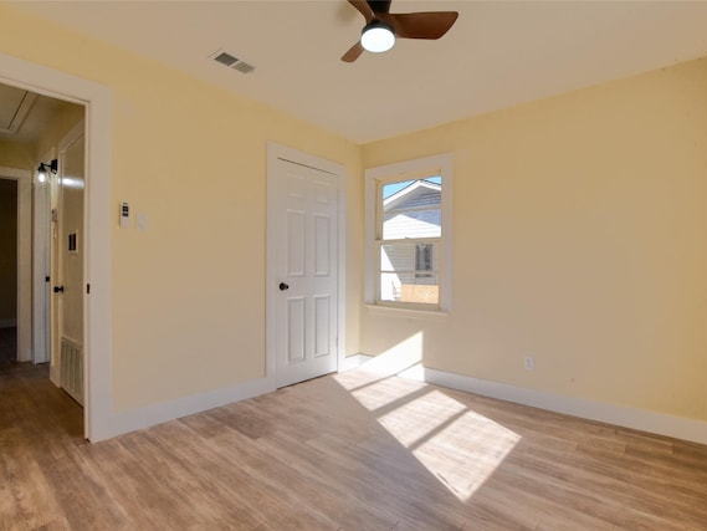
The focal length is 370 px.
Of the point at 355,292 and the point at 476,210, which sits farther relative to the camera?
the point at 355,292

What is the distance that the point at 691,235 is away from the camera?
242 cm

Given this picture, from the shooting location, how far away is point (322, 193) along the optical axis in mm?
3808

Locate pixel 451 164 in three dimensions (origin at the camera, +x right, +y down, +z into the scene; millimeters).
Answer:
(936, -958, 3476)

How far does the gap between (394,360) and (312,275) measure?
4.16 ft

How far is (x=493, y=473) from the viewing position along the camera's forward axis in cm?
204

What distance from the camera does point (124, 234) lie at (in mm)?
2479

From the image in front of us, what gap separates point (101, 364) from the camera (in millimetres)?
2374

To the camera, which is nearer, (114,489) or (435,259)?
(114,489)

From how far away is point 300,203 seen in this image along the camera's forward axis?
3.60 metres

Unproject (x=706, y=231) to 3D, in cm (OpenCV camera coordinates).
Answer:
(231, -22, 237)

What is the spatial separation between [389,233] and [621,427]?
2.61 metres

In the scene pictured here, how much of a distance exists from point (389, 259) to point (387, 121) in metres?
1.44

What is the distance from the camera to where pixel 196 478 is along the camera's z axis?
200cm

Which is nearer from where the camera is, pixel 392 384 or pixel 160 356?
pixel 160 356

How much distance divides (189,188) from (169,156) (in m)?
0.26

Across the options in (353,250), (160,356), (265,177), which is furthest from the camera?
(353,250)

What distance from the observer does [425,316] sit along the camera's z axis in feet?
12.0

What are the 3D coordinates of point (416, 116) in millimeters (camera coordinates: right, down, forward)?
(590, -1385, 3393)

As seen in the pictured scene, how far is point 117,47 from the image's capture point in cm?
243

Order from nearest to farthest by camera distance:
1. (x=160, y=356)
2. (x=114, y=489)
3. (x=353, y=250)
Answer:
(x=114, y=489), (x=160, y=356), (x=353, y=250)

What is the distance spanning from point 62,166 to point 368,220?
2.95 meters

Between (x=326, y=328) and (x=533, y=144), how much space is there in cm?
259
